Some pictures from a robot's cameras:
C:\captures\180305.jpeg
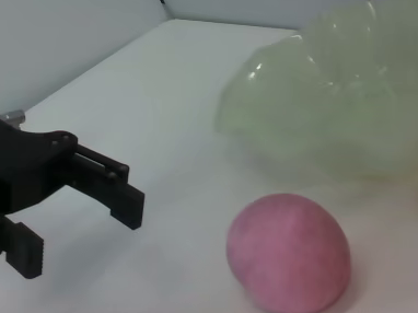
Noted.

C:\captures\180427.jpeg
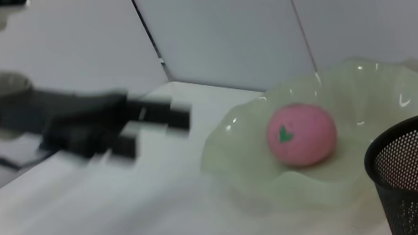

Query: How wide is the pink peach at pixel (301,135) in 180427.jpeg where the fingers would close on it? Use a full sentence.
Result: A grasp on the pink peach at pixel (301,135) in 180427.jpeg requires a jaw opening of about 66 mm.
